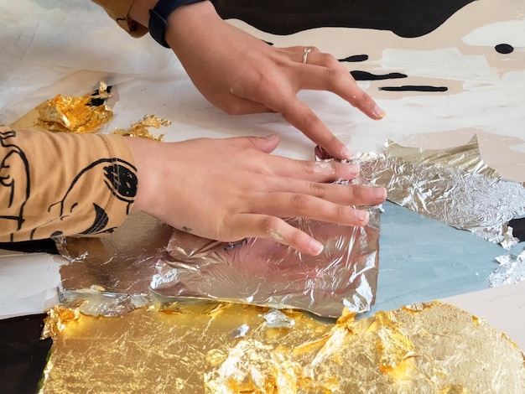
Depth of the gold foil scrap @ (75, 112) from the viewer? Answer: 26.0 inches
